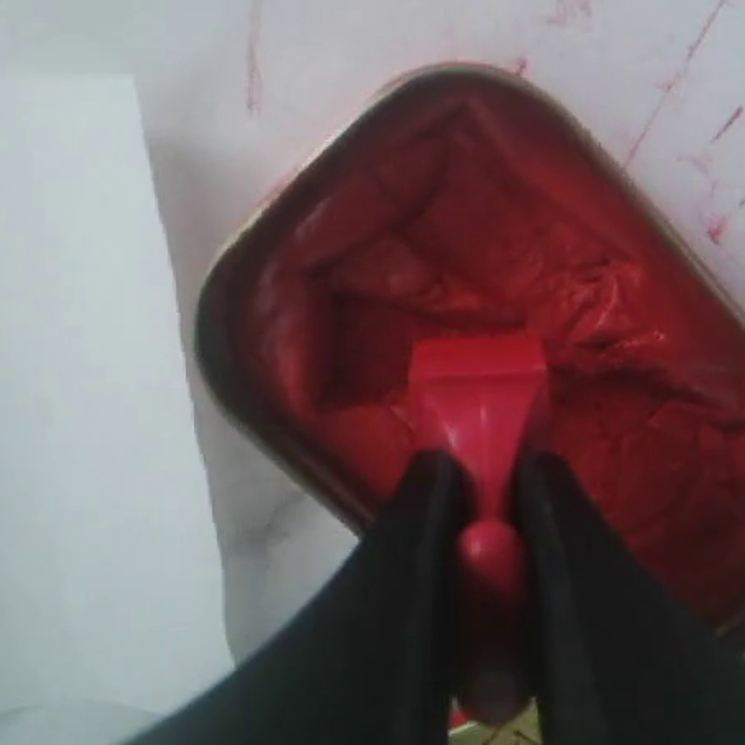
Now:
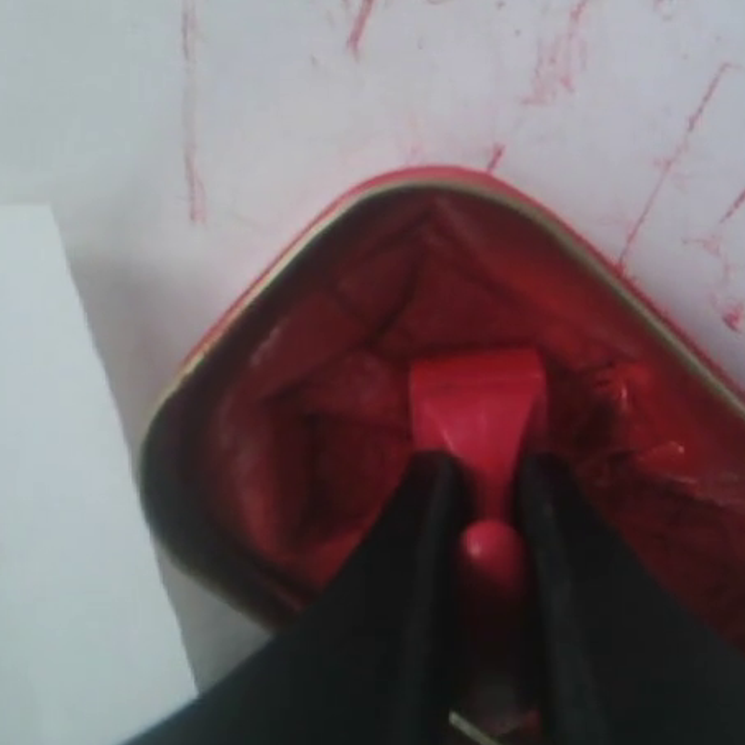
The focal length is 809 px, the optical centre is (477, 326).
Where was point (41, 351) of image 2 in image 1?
[105, 218]
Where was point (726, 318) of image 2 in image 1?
[710, 231]
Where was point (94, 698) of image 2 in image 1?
[119, 551]
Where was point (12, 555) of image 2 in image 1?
[59, 408]
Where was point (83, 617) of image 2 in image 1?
[117, 472]
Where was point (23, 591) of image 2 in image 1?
[66, 443]
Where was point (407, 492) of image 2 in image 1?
on the gripper
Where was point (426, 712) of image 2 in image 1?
on the gripper
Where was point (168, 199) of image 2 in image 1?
[230, 87]
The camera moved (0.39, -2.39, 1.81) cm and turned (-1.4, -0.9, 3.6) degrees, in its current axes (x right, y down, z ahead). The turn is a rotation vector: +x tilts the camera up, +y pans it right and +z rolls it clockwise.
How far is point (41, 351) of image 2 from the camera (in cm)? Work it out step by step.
Match in image 1: (105, 218)
Lens distortion: small
Without the rotation = (105, 218) rotated by (1.4, 0.9, -3.6) degrees = (112, 222)
Parallax in y = 222 - 351 = -129 px
Pixels from centre = 222 - 326 = -104 px
Depth = (focal length * move down - pixels from centre * move ahead) / parallax = (809 * (-2.39) - (-104) * 1.81) / (-129) = (-1933.51 - (-188.24)) / (-129) = -1745.27 / (-129) = 13.5 cm
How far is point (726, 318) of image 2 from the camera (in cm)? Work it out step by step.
Match in image 1: (710, 231)
Lens distortion: small
Without the rotation = (710, 231) rotated by (1.4, 0.9, -3.6) degrees = (718, 195)
Parallax in y = 195 - 318 = -123 px
Pixels from centre = 195 - 326 = -131 px
Depth = (focal length * move down - pixels from centre * move ahead) / parallax = (809 * (-2.39) - (-131) * 1.81) / (-123) = (-1933.51 - (-237.11)) / (-123) = -1696.4 / (-123) = 13.8 cm
